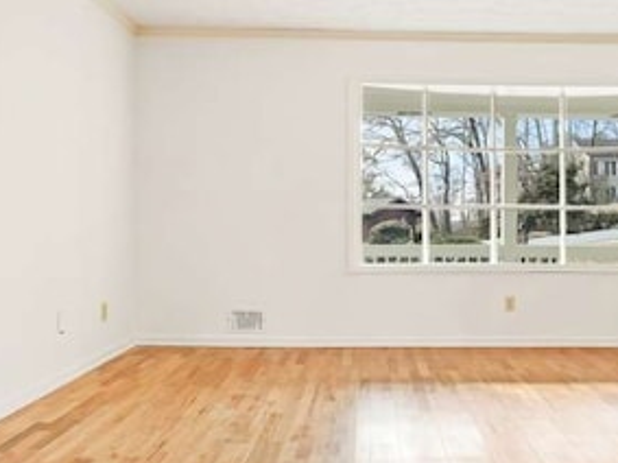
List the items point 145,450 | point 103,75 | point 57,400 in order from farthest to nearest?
point 103,75 → point 57,400 → point 145,450

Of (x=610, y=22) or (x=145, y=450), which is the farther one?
(x=610, y=22)

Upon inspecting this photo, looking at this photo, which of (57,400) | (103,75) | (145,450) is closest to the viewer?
(145,450)

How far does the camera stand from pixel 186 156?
21.9ft

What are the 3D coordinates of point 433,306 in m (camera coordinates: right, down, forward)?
(1.00, 0.60, 6.58)

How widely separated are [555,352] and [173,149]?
3357 millimetres

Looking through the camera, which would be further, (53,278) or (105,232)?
(105,232)

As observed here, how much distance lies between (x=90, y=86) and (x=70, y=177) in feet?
2.41

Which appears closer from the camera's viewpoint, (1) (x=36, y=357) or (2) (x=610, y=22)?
(1) (x=36, y=357)

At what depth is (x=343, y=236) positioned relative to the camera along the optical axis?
6.61 metres

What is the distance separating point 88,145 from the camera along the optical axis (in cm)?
565

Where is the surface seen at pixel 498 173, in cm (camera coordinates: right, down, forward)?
(156, -48, 673)

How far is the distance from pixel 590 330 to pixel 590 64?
2140 mm

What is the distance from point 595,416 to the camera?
13.8 feet

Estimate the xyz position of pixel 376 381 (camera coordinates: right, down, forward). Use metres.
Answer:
(0.43, 0.93, 5.18)

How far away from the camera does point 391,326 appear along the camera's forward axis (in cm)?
659

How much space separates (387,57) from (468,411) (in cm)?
327

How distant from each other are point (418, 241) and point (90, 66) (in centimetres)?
284

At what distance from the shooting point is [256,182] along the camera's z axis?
664 cm

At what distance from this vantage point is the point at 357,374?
17.7 ft

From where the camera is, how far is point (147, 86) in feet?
21.9

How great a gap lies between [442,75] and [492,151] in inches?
29.6

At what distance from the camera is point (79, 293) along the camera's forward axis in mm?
5480
